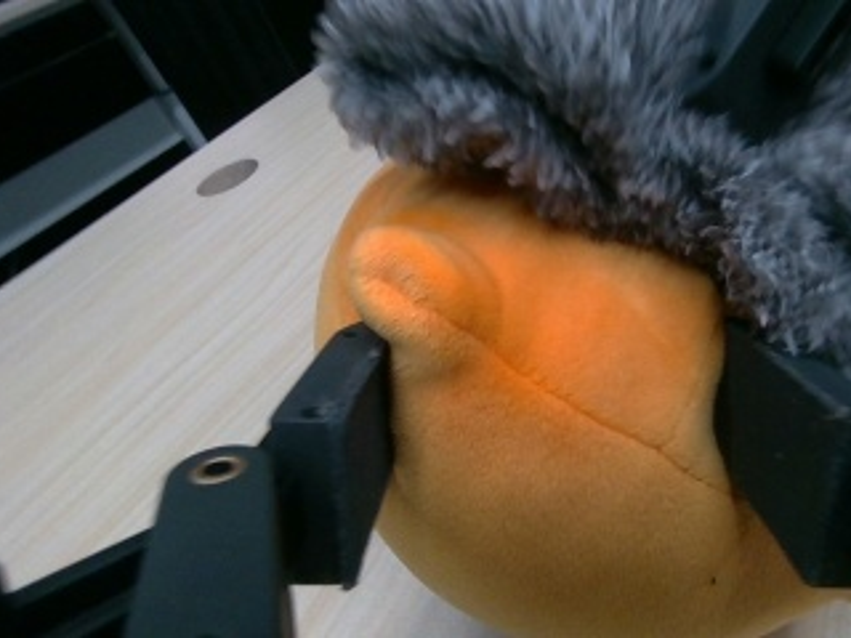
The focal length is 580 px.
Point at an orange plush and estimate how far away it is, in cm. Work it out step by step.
Position in the image: (565, 517)
Opposite edges: (394, 474), (722, 341)
Size in pixels = √((722 − 394)² + (474 − 341)²) = 354 px
Real size ≈ 5.3 cm
Distance from the camera = focal length × real size ÷ size in pixels = 580 × 5.3 ÷ 354 = 8.7 cm
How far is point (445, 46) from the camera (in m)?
0.08
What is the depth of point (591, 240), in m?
0.10
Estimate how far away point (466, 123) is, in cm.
8.2
